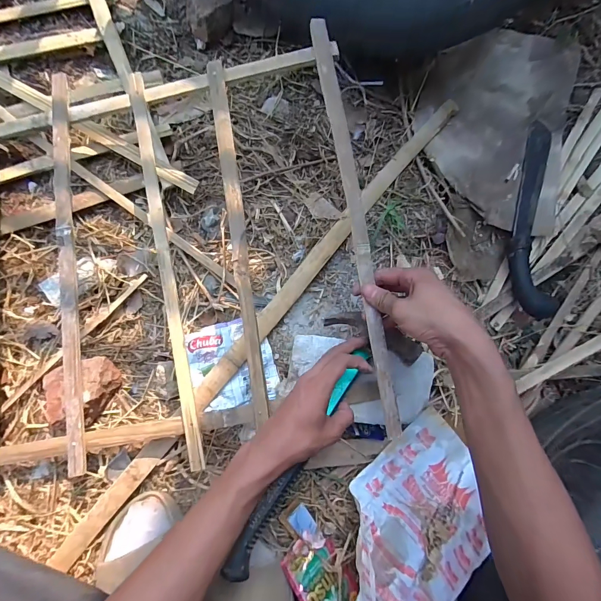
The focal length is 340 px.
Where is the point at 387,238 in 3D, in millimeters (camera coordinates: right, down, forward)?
(138, -99, 540)

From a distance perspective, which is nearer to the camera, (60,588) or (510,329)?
(60,588)

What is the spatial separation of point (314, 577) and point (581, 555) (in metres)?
0.30

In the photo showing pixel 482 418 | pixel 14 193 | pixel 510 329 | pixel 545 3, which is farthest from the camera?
pixel 545 3

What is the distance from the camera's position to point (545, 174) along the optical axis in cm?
59.9

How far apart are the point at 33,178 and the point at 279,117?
37.6cm

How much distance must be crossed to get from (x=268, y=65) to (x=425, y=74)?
330 millimetres

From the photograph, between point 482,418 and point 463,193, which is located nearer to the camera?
point 482,418

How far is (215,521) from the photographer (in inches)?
12.02

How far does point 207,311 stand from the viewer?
490 mm

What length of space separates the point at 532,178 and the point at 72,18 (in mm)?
791

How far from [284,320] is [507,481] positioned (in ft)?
1.07

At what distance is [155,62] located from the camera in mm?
545

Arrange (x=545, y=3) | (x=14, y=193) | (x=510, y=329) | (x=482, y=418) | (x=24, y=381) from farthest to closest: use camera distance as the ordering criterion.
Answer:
(x=545, y=3)
(x=510, y=329)
(x=14, y=193)
(x=24, y=381)
(x=482, y=418)

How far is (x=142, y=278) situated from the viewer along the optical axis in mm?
475

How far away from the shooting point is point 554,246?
1.910ft

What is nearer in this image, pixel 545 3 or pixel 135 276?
pixel 135 276

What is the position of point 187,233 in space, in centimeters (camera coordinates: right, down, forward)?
(-16.9, -10.1, 50.9)

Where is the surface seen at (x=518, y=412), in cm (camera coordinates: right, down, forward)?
(18.9, 9.7, 29.3)

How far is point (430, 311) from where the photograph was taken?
0.34m

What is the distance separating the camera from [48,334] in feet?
1.50

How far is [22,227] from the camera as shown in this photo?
18.22 inches

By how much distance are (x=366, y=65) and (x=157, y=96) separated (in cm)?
35.7
